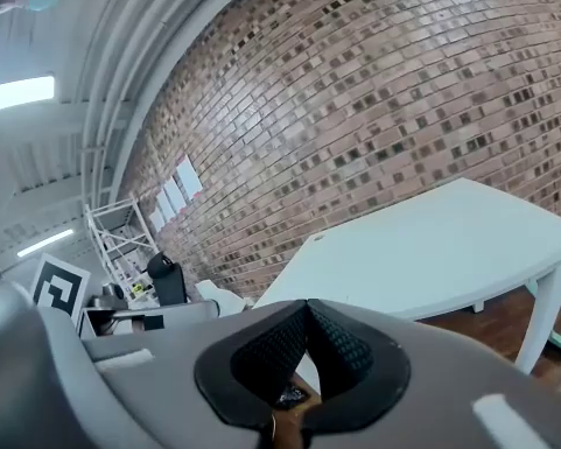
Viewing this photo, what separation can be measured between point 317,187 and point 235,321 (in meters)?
0.82

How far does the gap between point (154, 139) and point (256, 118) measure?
1.21 m

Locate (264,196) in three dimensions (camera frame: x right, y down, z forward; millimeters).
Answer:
(-96, -162, 1016)

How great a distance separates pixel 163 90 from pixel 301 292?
1857mm

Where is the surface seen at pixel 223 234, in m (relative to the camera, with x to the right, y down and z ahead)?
(-0.428, 0.080, 1.311)

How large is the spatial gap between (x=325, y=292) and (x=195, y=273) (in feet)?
5.59

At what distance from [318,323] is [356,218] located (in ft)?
2.61

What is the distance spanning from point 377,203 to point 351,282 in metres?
0.49

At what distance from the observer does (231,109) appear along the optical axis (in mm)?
922

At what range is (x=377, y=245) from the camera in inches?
18.93

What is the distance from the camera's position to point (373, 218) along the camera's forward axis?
676 mm

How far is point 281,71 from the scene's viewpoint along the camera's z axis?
0.71 metres

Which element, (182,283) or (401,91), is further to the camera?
(182,283)

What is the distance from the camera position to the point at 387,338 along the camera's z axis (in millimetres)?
58

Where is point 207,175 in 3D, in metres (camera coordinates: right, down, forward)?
(-0.523, -0.338, 1.190)

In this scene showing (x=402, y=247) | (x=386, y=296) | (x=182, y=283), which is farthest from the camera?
(x=182, y=283)

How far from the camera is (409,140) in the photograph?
0.57 metres

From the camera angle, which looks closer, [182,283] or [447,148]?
[447,148]

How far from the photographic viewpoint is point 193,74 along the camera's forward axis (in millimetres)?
975

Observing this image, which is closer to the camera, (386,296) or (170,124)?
(386,296)

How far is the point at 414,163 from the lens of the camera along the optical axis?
1.937 ft

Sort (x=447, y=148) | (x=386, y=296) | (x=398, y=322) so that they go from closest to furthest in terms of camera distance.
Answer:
(x=398, y=322) < (x=386, y=296) < (x=447, y=148)

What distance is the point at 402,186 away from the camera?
64.7 cm
